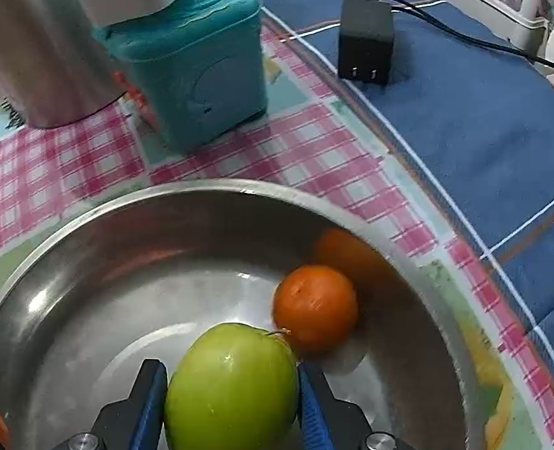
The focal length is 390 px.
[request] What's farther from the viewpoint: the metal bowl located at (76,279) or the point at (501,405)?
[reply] metal bowl located at (76,279)
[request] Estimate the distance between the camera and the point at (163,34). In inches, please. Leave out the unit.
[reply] 6.5
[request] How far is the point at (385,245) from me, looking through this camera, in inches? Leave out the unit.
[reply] 6.3
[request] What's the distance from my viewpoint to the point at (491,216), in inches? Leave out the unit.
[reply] 7.9
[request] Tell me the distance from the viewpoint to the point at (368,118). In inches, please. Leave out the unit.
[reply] 9.6
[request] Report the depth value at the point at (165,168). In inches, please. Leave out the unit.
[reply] 9.2
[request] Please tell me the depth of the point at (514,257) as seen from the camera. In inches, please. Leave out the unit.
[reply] 7.4
